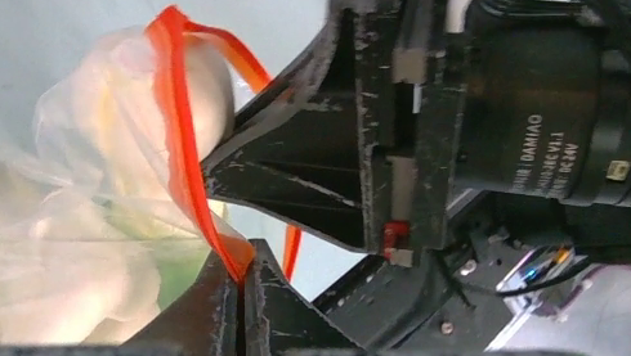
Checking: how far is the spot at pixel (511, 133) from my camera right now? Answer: About 6.3 inches
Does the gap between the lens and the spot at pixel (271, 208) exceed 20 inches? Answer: No
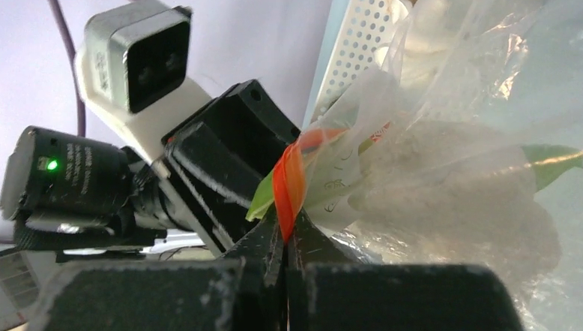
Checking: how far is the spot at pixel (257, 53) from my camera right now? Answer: About 26.7 inches
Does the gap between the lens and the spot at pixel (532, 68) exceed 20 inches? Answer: No
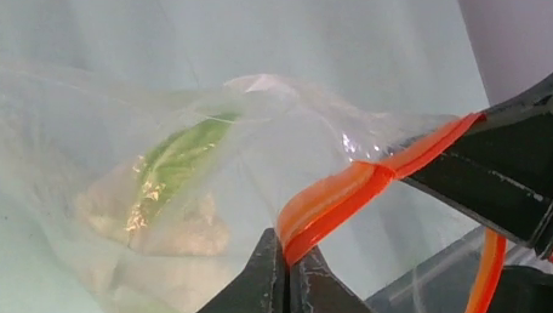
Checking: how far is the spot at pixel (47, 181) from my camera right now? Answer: About 14.5 inches
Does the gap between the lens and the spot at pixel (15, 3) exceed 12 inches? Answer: Yes
